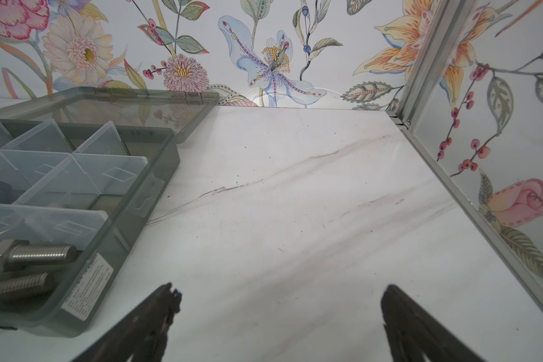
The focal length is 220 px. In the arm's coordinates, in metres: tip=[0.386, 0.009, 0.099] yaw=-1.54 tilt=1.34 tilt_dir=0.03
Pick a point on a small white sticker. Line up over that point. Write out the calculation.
Small white sticker: at (78, 305)
Spot straight below the gripper: (269, 355)
Error right in the image ≈ -0.129 m
Error up in the image ≈ 0.019 m
Image right, in the arm's axes = (cos(yaw), sin(yaw)) = (cos(-1.54), sin(-1.54)) = (0.031, -1.000)
Image up, in the arm's axes = (-sin(yaw), cos(yaw)) = (1.000, 0.031)
Move = error right * image right + error up * image up = -0.129 * (0.031, -1.000) + 0.019 * (1.000, 0.031) = (0.015, 0.130) m
Target = tip + move = (0.386, 0.009) + (0.015, 0.130) = (0.401, 0.139) m
Distance to move = sqrt(0.015^2 + 0.130^2) = 0.131 m
Lined up already (within 0.02 m)? 0.131 >= 0.02, so no
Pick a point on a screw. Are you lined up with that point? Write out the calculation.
Screw: at (27, 286)
Spot straight below the gripper: (269, 355)
Error right in the image ≈ -0.185 m
Error up in the image ≈ 0.035 m
Image right, in the arm's axes = (cos(yaw), sin(yaw)) = (cos(-1.54), sin(-1.54)) = (0.031, -1.000)
Image up, in the arm's axes = (-sin(yaw), cos(yaw)) = (1.000, 0.031)
Move = error right * image right + error up * image up = -0.185 * (0.031, -1.000) + 0.035 * (1.000, 0.031) = (0.029, 0.186) m
Target = tip + move = (0.386, 0.009) + (0.029, 0.186) = (0.415, 0.195) m
Distance to move = sqrt(0.029^2 + 0.186^2) = 0.188 m
Lined up (within 0.02 m)? 0.188 >= 0.02, so no
